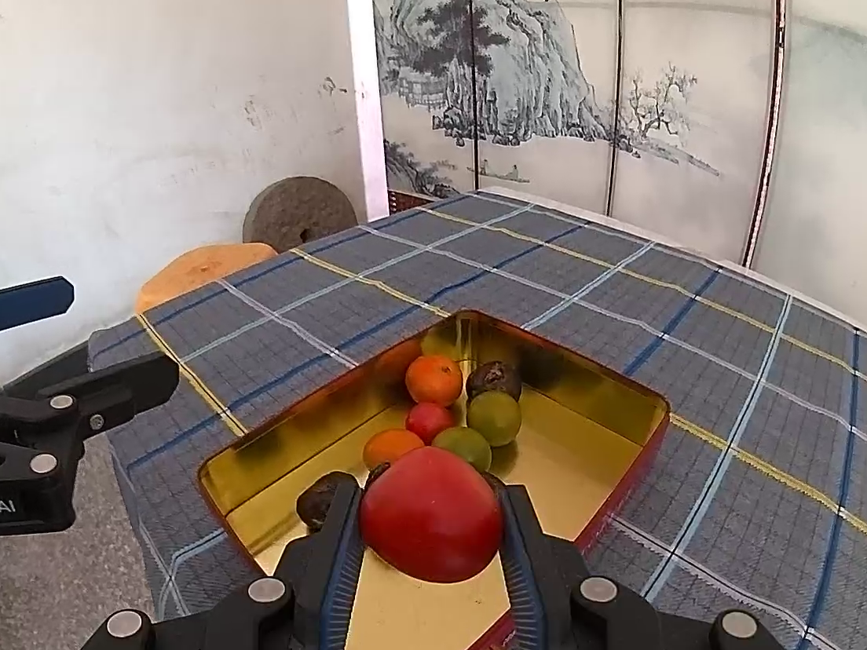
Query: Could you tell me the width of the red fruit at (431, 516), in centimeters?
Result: 3.2 centimeters
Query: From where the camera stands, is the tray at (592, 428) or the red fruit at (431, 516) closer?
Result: The closer one is the red fruit.
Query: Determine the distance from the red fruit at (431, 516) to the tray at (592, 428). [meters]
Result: My estimate is 0.248 meters.
